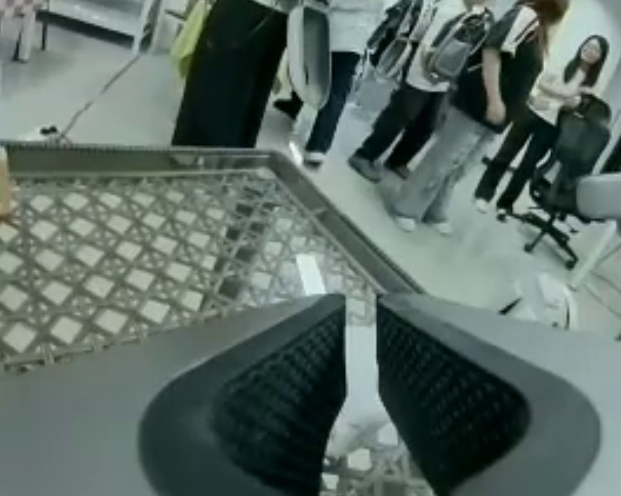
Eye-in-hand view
Pixel (x=81, y=76) sits 189 centimeters from the camera.
From the lens, pixel (x=64, y=24) is about 236 centimeters away.
The actual distance between pixel (x=85, y=78) and pixel (x=62, y=182) is close to 207 centimeters.
Behind pixel (x=62, y=182), at a greater camera distance, sits pixel (x=85, y=78), by 149 centimeters.
The depth of pixel (x=403, y=168) is 253 centimeters.
The camera sees pixel (x=179, y=320) at a depth of 36 centimeters.
As the crow flies, pixel (x=403, y=168) to pixel (x=64, y=24) is 309 centimeters.
